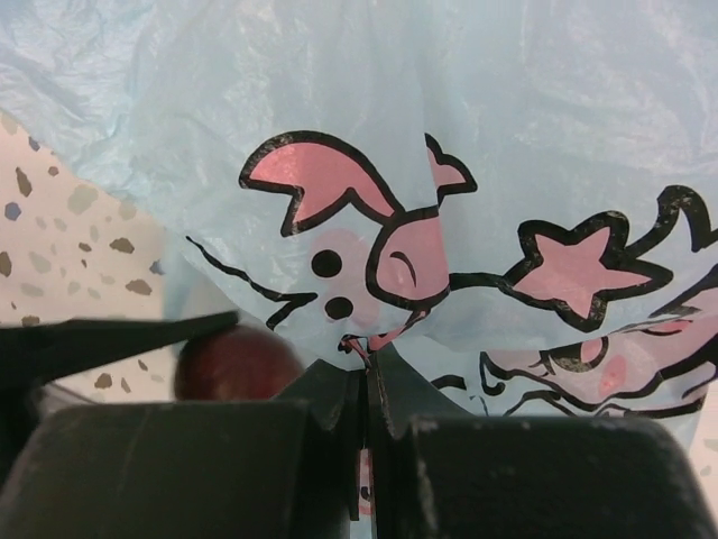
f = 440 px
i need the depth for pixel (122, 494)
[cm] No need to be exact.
Pixel (122, 494) sits about 3cm away.
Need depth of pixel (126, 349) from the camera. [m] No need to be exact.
It's roughly 0.17m from the lens.
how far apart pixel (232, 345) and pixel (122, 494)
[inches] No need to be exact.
Looks like 7in.
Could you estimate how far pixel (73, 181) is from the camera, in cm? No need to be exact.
It's roughly 29cm from the lens.
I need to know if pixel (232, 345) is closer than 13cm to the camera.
no
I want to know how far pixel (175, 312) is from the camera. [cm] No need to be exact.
Looks like 31cm.
